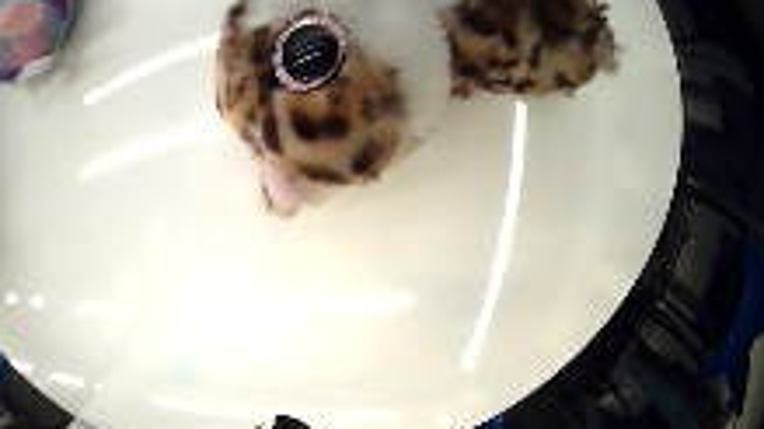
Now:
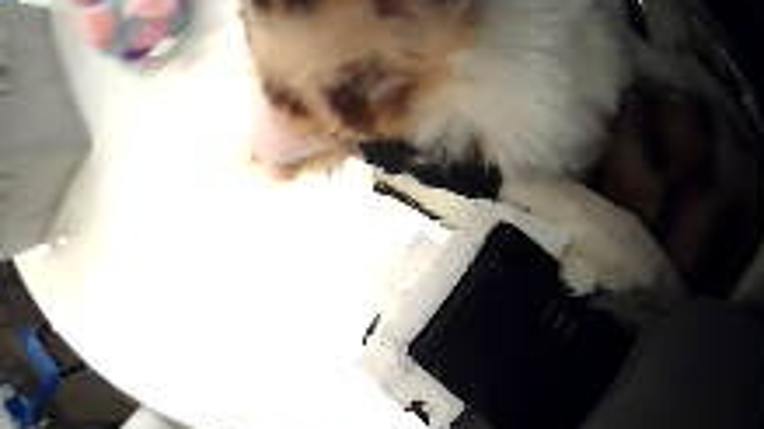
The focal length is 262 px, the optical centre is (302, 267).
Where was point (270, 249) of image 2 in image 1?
[160, 307]
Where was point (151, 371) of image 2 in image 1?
[75, 393]
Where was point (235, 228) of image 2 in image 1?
[123, 281]
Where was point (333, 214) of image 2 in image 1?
[222, 281]
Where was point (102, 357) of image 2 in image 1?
[32, 372]
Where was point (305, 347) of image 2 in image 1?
[209, 398]
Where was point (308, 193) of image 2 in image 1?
[194, 255]
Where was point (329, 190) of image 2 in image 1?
[217, 254]
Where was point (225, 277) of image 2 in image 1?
[121, 326]
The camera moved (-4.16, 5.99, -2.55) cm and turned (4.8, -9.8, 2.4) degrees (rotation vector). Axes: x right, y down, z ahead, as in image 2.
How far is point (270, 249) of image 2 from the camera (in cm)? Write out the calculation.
Match in image 1: (160, 307)
Lens distortion: too large to triangulate
Depth by eye ~ 20.4 cm
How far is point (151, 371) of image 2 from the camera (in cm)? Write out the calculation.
Match in image 1: (75, 393)
Lens distortion: too large to triangulate
Depth by eye ~ 31.1 cm
